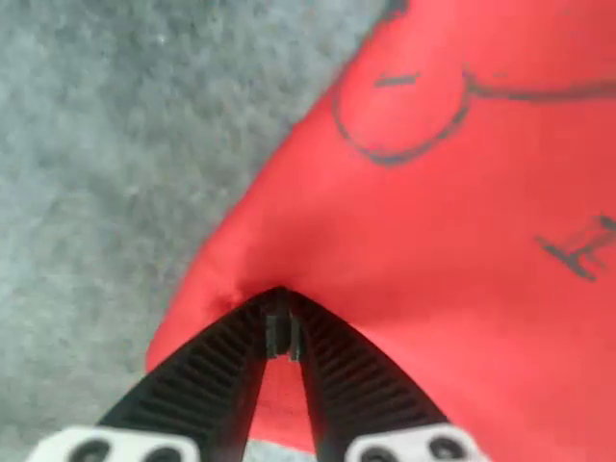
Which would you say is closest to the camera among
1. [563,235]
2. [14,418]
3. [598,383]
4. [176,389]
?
[176,389]

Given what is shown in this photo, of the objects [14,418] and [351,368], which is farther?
[14,418]

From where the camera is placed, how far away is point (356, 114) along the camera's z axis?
0.319 feet

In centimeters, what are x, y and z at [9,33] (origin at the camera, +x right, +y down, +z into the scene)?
(-6.7, -4.3, 9.3)

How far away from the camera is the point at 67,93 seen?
0.100 metres

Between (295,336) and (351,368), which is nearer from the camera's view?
(351,368)

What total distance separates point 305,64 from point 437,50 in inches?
1.11

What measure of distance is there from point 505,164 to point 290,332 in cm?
7.0

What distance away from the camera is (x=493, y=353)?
13.0 cm

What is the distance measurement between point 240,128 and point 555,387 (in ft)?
0.411

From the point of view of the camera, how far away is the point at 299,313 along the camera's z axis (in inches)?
4.59

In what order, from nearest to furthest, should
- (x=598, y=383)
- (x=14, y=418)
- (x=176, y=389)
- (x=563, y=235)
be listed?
(x=176, y=389) < (x=563, y=235) < (x=598, y=383) < (x=14, y=418)

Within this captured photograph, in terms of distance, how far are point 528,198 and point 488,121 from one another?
0.075ft

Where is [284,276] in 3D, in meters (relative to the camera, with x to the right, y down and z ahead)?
(-0.009, 0.013, 0.123)

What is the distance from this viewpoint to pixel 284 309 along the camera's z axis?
0.388 ft

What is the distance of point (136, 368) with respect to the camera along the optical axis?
154 millimetres

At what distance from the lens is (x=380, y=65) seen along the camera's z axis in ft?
0.309

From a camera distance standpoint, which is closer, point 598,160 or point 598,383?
point 598,160

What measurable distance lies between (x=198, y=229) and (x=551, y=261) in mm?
95

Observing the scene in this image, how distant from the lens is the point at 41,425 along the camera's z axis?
17.6 centimetres

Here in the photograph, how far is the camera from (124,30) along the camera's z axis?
9.3 centimetres

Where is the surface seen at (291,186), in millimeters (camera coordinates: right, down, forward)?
(-7, -11, 108)

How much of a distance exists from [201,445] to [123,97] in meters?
0.076
